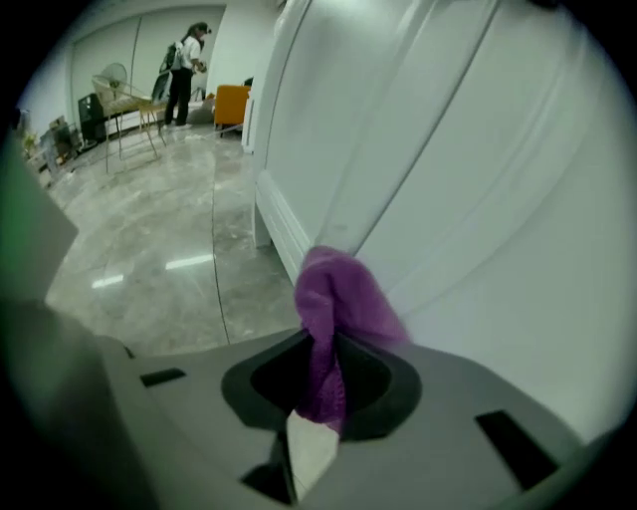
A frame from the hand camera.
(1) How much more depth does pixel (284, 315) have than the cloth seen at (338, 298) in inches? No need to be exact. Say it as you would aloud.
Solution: Ten inches.
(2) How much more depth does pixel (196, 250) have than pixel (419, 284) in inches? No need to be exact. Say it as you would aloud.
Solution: Twelve inches.
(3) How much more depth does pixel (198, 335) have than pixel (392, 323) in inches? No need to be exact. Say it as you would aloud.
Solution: Six inches.
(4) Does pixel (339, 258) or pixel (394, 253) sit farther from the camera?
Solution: Pixel (339, 258).
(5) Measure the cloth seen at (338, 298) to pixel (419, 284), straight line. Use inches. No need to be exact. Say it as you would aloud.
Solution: Two inches.
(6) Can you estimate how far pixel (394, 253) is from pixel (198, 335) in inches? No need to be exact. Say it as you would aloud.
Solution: Sixteen inches.
